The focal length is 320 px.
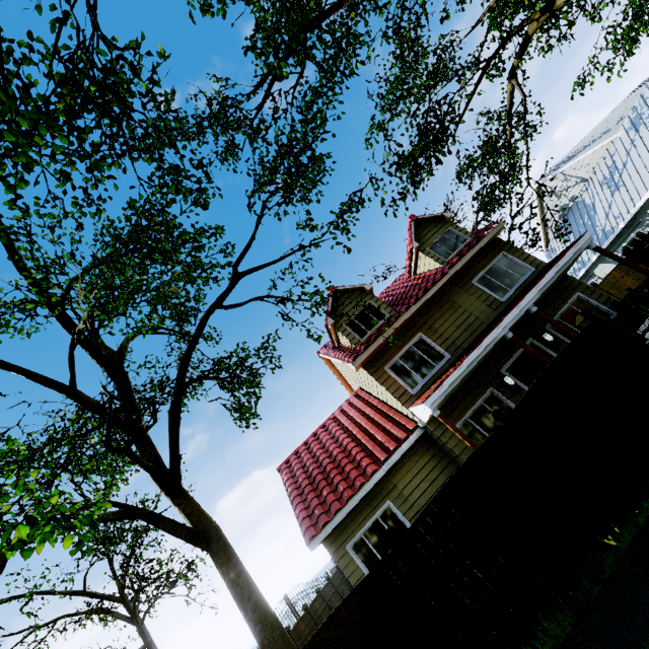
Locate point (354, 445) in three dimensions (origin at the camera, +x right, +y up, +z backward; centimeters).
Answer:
(114, -462, -1238)

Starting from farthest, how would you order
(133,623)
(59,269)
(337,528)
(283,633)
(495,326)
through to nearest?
(133,623) → (337,528) → (495,326) → (59,269) → (283,633)

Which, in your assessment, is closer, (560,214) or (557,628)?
(557,628)

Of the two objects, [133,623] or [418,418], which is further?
[133,623]

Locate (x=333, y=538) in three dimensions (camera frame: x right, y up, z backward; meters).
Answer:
(0.28, -6.95, -10.51)

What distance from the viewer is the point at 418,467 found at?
11.0 metres

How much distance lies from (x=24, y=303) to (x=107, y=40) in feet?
30.1

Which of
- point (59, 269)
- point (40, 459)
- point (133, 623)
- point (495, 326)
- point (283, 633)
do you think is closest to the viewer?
point (283, 633)

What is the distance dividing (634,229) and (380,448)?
20.1 meters

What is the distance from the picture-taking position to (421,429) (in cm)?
1109

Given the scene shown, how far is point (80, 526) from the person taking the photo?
4.68 meters

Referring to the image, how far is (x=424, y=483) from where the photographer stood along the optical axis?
1077 centimetres

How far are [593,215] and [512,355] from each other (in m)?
16.9

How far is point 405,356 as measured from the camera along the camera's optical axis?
473 inches

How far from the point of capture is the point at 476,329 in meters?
11.9

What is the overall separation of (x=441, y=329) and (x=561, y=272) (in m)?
4.07

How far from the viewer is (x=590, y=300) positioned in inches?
458

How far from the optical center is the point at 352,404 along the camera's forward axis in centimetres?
1508

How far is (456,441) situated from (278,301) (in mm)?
7331

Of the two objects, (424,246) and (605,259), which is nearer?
(424,246)

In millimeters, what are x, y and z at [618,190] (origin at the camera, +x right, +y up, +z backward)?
(16991, 7777, -18781)

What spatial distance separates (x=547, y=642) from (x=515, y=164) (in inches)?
1490

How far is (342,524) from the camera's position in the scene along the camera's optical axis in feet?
34.9
